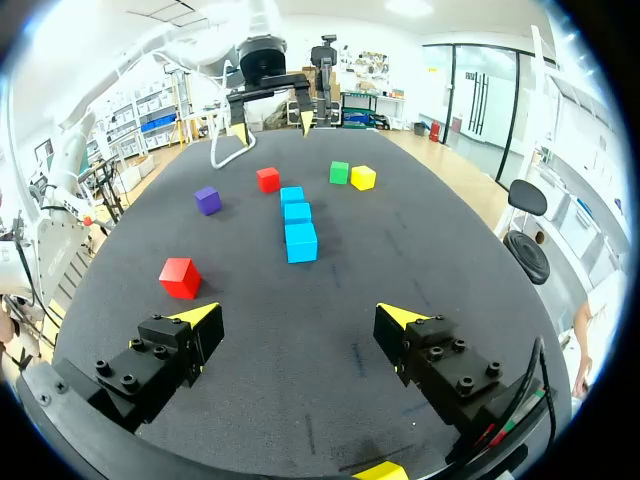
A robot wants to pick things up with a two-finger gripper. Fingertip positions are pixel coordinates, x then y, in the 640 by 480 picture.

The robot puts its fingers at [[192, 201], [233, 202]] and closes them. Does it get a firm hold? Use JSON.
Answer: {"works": true}

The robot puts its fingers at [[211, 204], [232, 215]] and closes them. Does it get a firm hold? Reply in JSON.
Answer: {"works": false, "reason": "finger_hits_object"}

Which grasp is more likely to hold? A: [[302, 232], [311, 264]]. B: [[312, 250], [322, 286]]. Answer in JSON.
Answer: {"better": "A", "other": "finger_hits_object"}

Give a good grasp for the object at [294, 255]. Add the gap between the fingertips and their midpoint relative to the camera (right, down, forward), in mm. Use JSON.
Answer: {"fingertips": [[277, 251], [324, 245]], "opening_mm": 52, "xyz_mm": [-6, 17, 230]}

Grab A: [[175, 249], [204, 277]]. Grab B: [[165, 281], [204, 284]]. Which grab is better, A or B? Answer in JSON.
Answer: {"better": "B", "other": "slips"}

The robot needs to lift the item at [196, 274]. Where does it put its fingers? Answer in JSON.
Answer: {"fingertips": [[157, 279], [219, 273]]}

